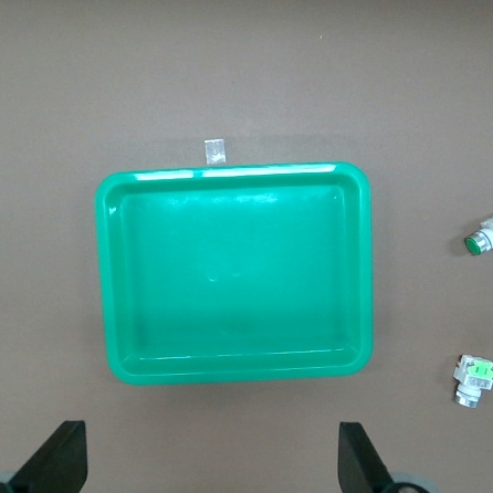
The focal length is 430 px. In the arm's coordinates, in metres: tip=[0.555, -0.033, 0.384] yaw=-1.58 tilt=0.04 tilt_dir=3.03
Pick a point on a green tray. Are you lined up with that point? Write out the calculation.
Green tray: pixel (232, 278)
Spot straight below the gripper: (234, 280)
Offset right in the picture ≈ -0.002 m
Offset up in the picture ≈ 0.003 m
Picture right, in the arm's axes = (cos(yaw), sin(yaw)) = (cos(-1.58), sin(-1.58)) = (-0.009, -1.000)
Picture up, in the arm's axes = (-sin(yaw), cos(yaw)) = (1.000, -0.009)
Move = offset right · picture right + offset up · picture up = -0.002 · (-0.009, -1.000) + 0.003 · (1.000, -0.009) = (0.003, 0.002) m
New position = tip + move = (0.555, -0.033) + (0.003, 0.002) = (0.558, -0.031) m
Distance to move = √(0.003² + 0.002²) = 0.004 m
Lined up (within 0.02 m)? 0.004 < 0.02, so yes
